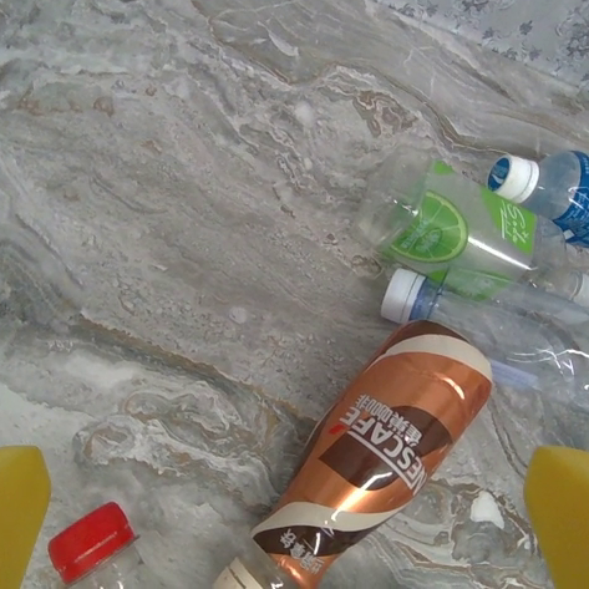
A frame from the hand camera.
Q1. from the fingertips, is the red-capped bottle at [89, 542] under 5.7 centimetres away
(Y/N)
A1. N

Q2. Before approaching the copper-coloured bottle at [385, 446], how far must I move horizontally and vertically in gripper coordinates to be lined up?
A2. 4.4 centimetres right and 8.2 centimetres down

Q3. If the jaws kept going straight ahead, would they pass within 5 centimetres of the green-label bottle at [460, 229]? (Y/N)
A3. N

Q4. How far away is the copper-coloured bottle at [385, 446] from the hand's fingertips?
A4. 13.4 centimetres

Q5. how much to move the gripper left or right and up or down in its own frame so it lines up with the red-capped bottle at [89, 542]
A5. 7.3 centimetres left and 9.2 centimetres down

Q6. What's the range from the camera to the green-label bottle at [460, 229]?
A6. 28.2 centimetres

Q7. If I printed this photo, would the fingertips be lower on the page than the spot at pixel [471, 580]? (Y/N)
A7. N

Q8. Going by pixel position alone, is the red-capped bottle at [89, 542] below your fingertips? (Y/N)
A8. Y

